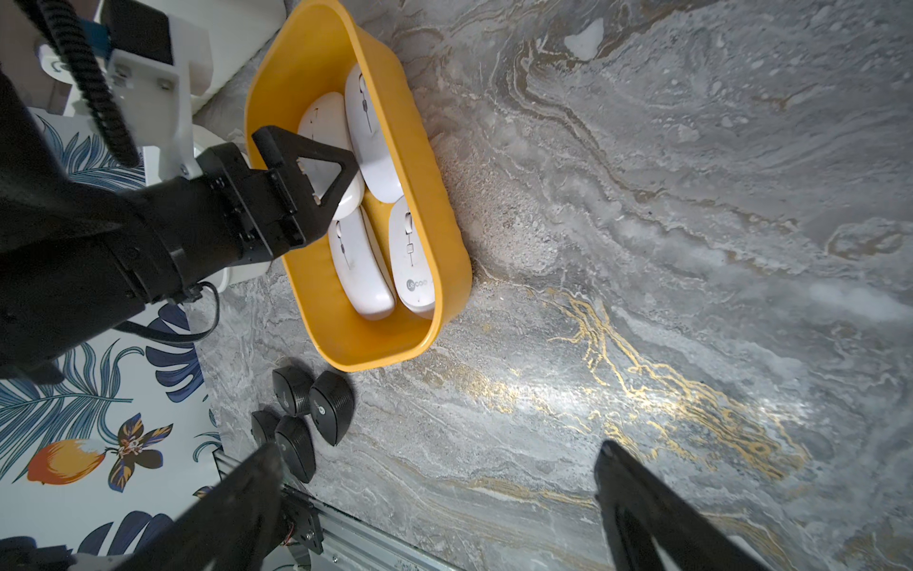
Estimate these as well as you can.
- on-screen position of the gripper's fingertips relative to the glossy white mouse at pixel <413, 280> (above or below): below
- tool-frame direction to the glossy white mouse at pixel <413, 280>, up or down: down
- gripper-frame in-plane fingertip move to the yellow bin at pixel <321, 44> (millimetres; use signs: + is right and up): -102, 132
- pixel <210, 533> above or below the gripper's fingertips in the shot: below
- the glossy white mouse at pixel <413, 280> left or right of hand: left
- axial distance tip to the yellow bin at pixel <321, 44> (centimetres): 25
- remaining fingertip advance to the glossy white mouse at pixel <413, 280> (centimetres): 16
